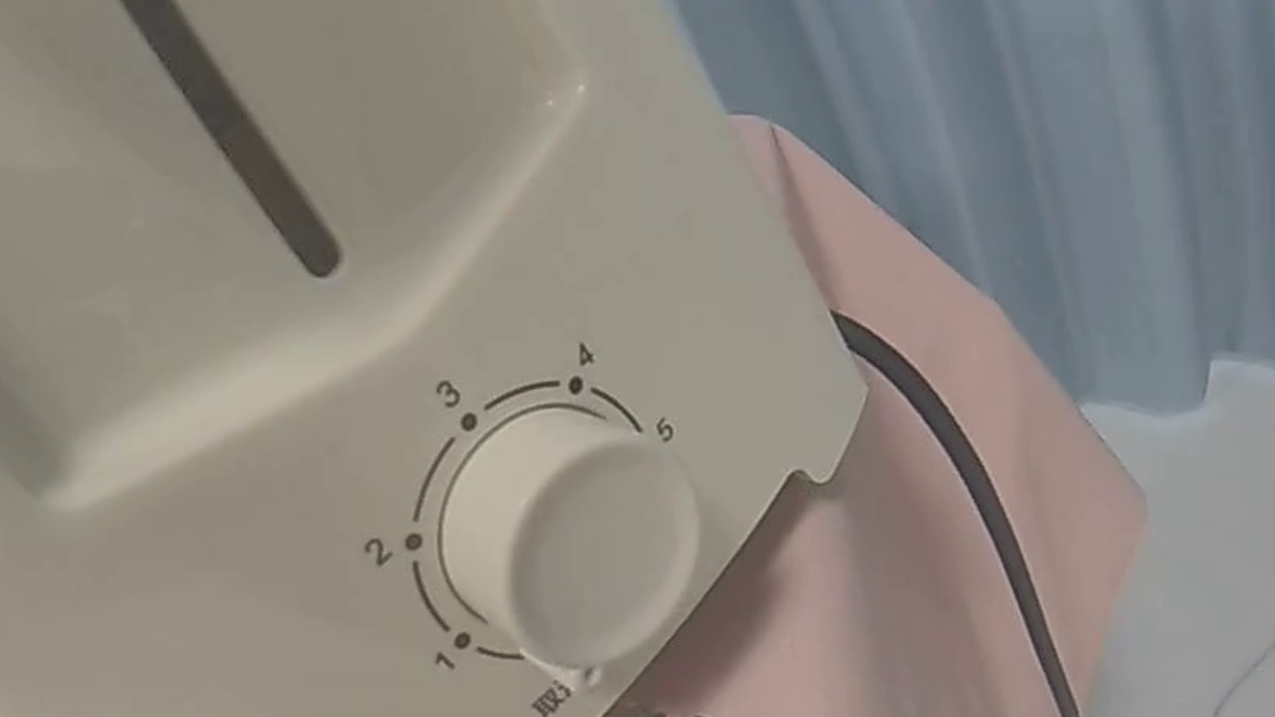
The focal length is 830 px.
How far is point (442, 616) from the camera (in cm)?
9.2
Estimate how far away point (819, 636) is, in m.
0.12
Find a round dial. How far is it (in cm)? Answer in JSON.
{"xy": [568, 528], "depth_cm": 8.8}
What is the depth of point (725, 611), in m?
0.12
